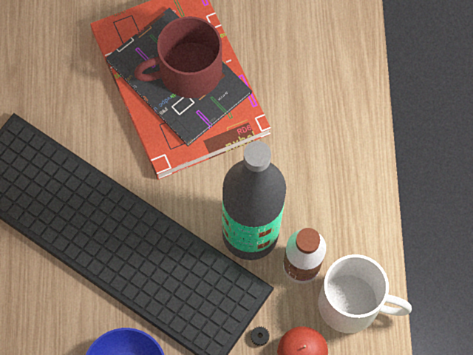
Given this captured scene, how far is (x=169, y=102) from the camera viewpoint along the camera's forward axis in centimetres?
155.3

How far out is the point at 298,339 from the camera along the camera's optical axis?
4.656 feet

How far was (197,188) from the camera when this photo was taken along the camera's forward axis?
5.071 feet

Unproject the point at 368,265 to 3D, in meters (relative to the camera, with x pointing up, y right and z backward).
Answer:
(-0.112, 0.167, -1.439)

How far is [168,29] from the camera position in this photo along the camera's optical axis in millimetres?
1514

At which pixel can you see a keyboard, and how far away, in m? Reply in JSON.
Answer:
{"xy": [124, 243], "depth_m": 1.504}

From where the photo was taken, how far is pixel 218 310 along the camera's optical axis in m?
1.472

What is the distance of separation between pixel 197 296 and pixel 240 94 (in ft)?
0.942

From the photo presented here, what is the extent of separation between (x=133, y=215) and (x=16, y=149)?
0.609 ft

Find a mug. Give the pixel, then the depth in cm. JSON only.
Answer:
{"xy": [356, 294], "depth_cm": 149.5}

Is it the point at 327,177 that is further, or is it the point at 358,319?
the point at 327,177

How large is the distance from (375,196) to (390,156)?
0.063 meters

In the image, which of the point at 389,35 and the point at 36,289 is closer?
the point at 36,289

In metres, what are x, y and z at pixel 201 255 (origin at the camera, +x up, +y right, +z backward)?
(-0.103, -0.046, -1.500)

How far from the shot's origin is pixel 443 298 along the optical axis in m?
2.272

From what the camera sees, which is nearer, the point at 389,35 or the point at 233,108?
the point at 233,108

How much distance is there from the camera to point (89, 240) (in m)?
1.504

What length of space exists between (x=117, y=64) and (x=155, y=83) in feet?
0.196

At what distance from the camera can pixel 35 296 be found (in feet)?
4.897
